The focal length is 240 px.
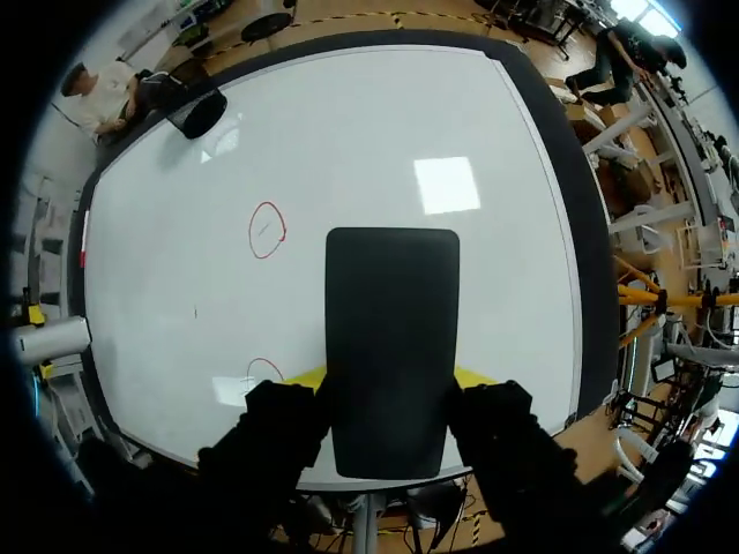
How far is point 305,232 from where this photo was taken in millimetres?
223

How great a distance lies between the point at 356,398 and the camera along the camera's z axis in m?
0.09

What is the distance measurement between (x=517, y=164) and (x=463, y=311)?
185 millimetres

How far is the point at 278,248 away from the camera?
0.729ft

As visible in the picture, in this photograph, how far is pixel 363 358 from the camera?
3.41 inches

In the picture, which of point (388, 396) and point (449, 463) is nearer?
point (388, 396)

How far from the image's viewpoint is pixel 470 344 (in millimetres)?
223

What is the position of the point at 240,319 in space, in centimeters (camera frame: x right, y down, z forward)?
(-14.8, 4.3, 21.8)

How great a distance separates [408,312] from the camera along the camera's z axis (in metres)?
0.09

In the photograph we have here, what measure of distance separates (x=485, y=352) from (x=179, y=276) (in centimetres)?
35.8

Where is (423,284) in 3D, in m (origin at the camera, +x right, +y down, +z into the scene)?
(0.014, 0.002, 0.087)

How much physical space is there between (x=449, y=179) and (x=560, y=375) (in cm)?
26.8

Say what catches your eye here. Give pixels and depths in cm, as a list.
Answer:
- eraser [390,346]: 8.6 cm

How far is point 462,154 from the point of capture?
23.1 centimetres

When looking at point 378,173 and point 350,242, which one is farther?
point 378,173

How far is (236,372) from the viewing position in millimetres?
215

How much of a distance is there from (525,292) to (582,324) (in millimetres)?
110

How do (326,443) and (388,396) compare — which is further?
(326,443)
